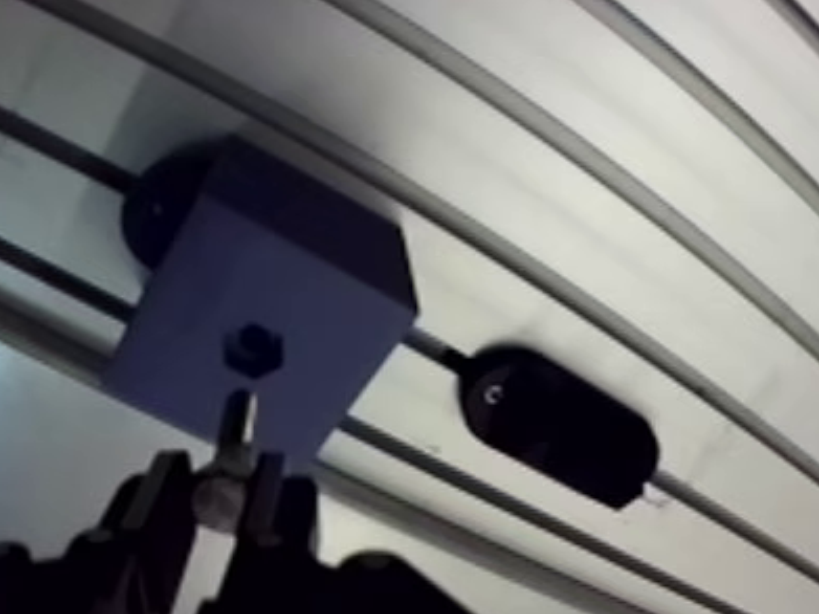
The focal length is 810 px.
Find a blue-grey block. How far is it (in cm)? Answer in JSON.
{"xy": [283, 260], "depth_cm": 23.0}
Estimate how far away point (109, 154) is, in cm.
27.6
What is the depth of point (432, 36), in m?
0.26
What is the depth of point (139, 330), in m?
0.24
